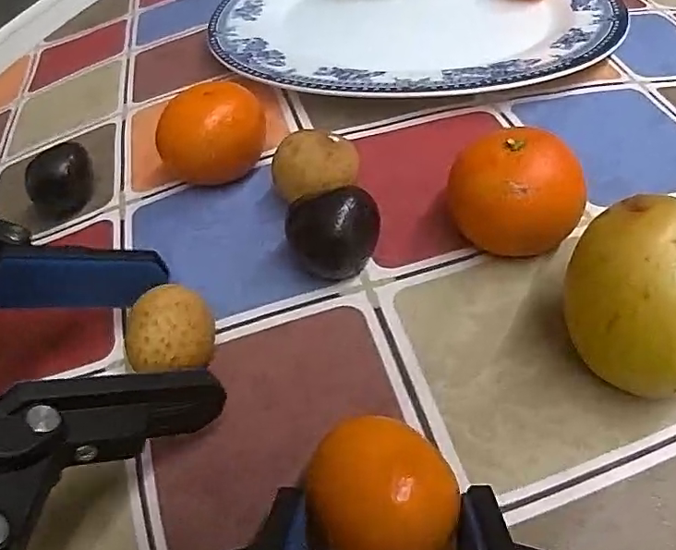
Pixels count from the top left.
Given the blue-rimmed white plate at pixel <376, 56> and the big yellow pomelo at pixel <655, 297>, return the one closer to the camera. Between the blue-rimmed white plate at pixel <376, 56> and the big yellow pomelo at pixel <655, 297>, the lens is nearest to the big yellow pomelo.
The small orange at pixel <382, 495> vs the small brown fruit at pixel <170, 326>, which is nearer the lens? The nearer to the camera, of the small orange at pixel <382, 495> and the small brown fruit at pixel <170, 326>, is the small orange.
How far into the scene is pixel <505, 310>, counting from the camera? The photo places pixel <505, 310> at a depth of 15.7 centimeters.
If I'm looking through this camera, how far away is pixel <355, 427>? In this image, the depth of pixel <355, 427> is roughly 11.6 centimeters.
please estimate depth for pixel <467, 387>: The depth of pixel <467, 387> is 14.3 centimeters.
